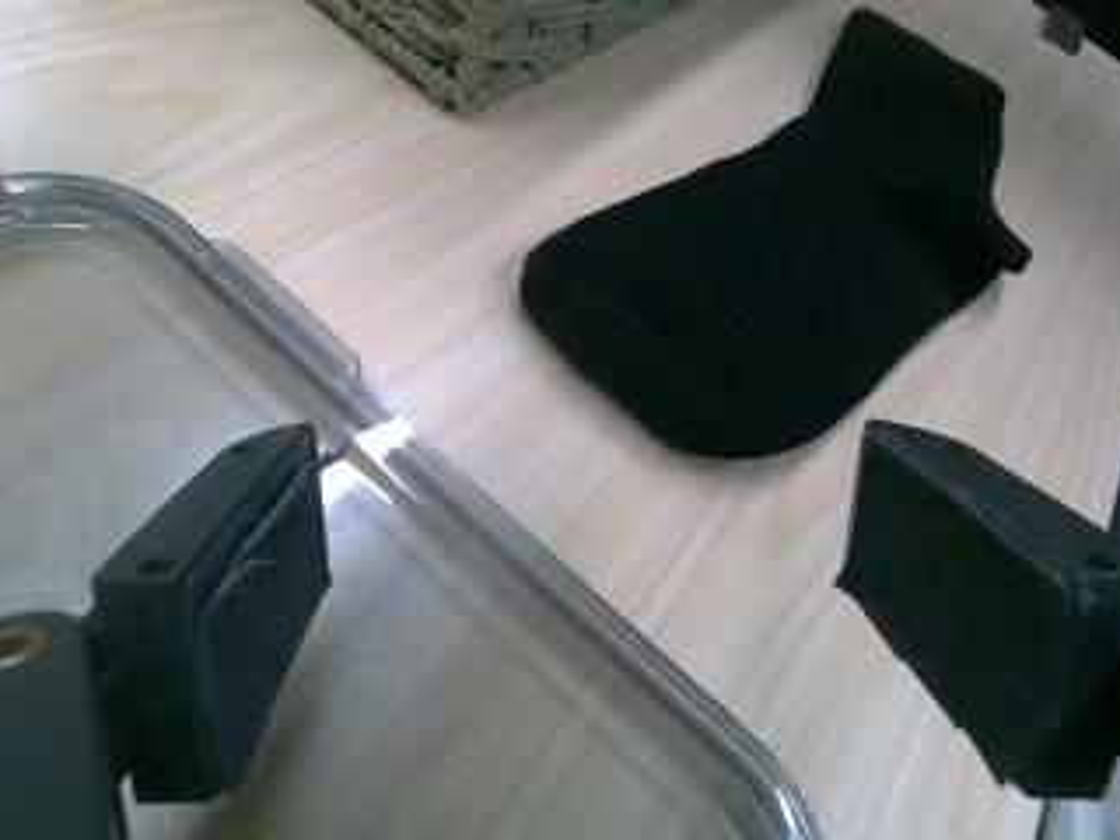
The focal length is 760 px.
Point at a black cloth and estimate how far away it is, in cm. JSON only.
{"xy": [740, 295], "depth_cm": 19.7}
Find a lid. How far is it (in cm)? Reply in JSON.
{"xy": [33, 348], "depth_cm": 13.5}
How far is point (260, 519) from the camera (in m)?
0.08
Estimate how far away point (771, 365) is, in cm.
18.7
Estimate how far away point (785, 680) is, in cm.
14.8
